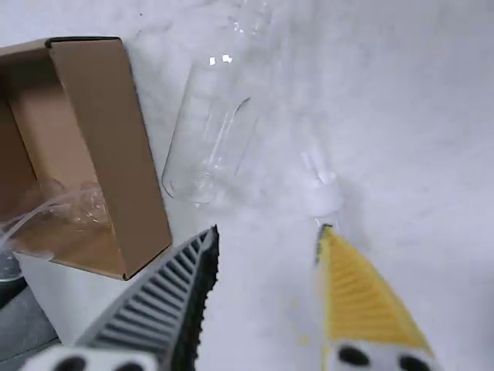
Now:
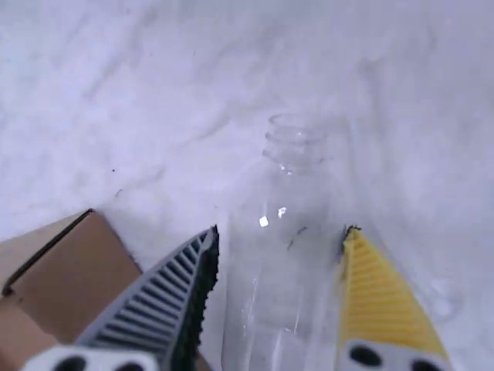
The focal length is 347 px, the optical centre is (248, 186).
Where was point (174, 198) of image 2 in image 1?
[172, 48]
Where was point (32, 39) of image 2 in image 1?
out of view
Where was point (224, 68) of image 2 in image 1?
out of view
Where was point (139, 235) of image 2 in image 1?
[143, 71]
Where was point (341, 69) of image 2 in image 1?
out of view
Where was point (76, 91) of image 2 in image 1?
out of view
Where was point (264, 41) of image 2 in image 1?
out of view
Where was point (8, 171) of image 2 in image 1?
out of view
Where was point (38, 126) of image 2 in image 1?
out of view
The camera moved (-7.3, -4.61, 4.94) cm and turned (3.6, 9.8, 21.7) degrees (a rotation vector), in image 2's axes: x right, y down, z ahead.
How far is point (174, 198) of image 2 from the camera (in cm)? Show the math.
Match in image 1: (172, 48)
Lens distortion: small
Without the rotation = (172, 48) rotated by (-3.6, -9.8, -21.7) degrees = (65, 115)
Parallax in x = 65 − 174 = -109 px
Pixels from centre = 65 − 248 = -183 px
Depth = (focal length × move right − pixels from centre × move ahead) ÷ parallax = (347 × (-7.3) − (-183) × 4.94) ÷ (-109) = (-2533.1 − (-904.02)) ÷ (-109) = -1629.08 ÷ (-109) = 14.9 cm
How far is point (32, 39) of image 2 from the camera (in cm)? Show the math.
Match in image 1: out of view, so can't triangulate
Depth by eye ≈ 13.3 cm
